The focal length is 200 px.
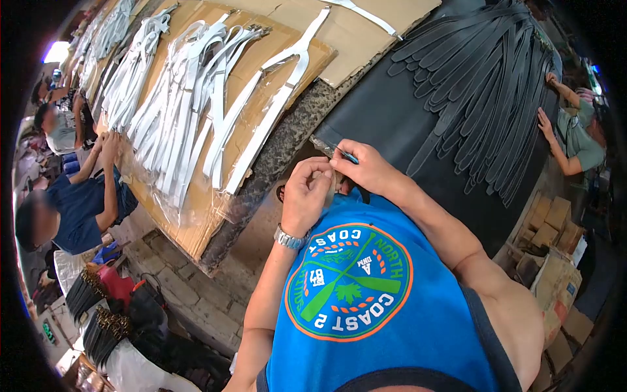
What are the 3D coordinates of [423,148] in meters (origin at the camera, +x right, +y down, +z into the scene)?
(0.292, -0.156, 0.479)

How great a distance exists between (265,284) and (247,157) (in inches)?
12.16

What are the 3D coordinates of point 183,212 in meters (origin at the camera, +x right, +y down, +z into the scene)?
(-0.439, 0.024, 0.551)

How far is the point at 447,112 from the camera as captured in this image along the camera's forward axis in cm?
42.9

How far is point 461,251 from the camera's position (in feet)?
0.905

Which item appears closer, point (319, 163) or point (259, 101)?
point (319, 163)

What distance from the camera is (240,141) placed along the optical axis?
47.5 centimetres

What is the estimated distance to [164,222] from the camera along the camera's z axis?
562 mm

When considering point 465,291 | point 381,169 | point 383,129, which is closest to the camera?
point 465,291

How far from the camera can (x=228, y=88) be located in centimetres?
43.0

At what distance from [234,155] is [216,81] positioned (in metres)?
0.216

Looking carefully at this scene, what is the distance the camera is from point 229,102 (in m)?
0.450

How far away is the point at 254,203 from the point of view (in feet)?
1.821

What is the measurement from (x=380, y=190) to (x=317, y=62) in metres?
0.353

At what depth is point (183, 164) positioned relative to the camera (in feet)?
1.617

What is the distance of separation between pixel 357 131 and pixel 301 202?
29.3cm

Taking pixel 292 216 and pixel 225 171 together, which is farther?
pixel 225 171

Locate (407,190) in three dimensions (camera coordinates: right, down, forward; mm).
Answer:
(140, -23, 291)

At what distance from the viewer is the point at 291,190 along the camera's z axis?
0.317 m

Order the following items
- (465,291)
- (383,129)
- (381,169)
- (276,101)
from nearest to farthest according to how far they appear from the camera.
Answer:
(465,291) → (381,169) → (276,101) → (383,129)

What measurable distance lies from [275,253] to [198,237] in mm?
403

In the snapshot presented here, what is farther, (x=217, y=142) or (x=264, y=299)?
(x=217, y=142)

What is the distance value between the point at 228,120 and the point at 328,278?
0.445 meters
